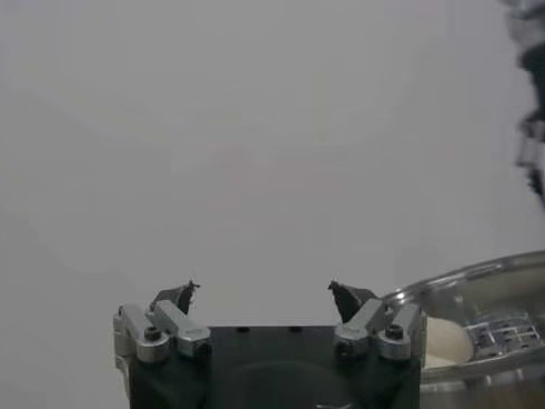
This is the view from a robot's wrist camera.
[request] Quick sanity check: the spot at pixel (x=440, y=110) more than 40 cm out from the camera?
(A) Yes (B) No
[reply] (A) Yes
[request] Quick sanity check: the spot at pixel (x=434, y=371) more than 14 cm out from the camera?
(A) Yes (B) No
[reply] (A) Yes
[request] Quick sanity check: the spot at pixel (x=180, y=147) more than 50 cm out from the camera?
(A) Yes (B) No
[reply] (A) Yes
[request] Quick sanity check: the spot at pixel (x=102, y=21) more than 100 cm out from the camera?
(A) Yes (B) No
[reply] (B) No
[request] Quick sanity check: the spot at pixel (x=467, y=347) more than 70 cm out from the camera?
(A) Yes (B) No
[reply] (B) No
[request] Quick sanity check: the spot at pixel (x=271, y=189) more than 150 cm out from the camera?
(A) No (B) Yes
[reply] (A) No
